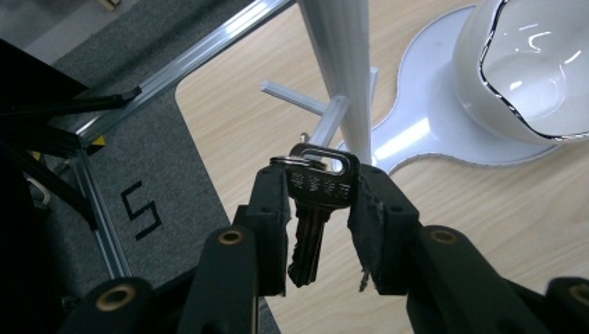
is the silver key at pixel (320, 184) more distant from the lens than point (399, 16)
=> nope
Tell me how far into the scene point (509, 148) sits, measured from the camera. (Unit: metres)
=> 0.273 metres
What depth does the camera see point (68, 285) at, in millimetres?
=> 1114 millimetres
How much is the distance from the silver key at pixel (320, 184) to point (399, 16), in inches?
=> 12.1 inches
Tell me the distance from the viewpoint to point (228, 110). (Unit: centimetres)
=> 36.5 centimetres
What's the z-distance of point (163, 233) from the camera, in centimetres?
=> 105.8 centimetres
